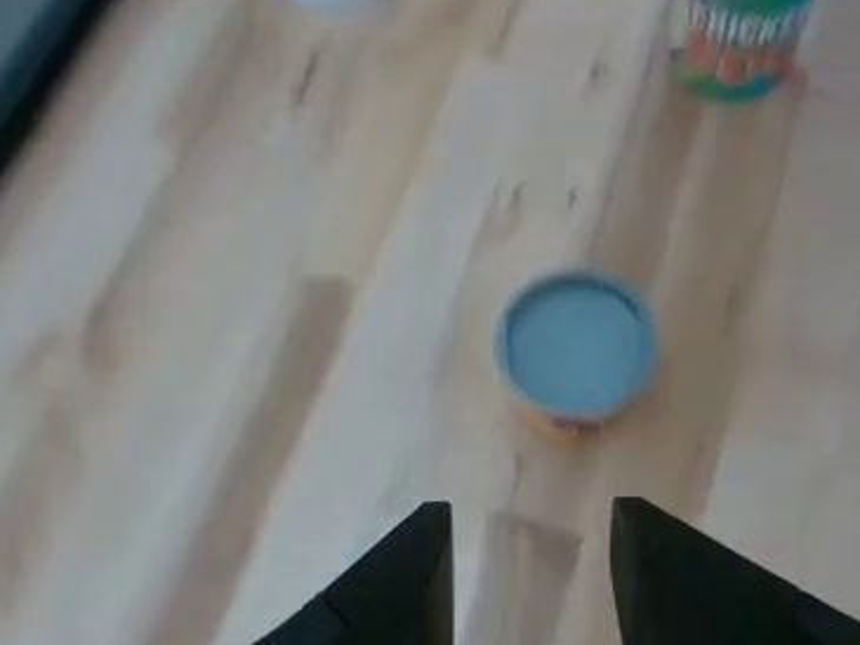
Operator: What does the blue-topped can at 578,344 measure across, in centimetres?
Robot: About 6.3 centimetres across.
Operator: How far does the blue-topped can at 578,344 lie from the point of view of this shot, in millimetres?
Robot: Somewhere near 310 millimetres.
